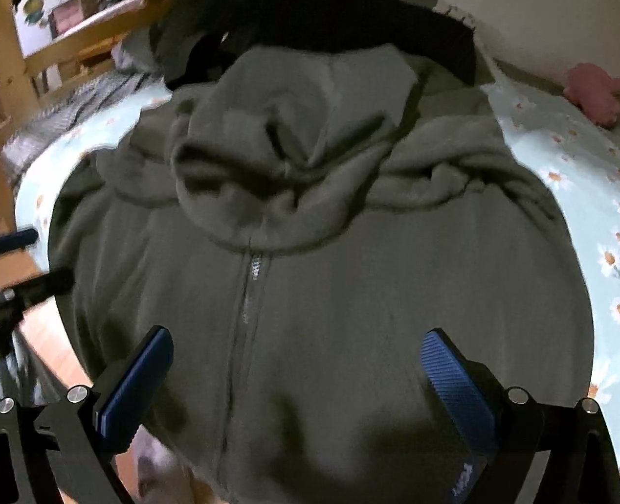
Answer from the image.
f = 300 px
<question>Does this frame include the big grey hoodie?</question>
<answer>Yes</answer>
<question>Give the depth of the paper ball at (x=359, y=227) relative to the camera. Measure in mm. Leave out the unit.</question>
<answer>Not found</answer>
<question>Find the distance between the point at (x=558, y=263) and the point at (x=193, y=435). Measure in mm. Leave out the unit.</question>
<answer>340</answer>
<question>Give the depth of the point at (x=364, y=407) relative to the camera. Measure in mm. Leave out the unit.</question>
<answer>175</answer>
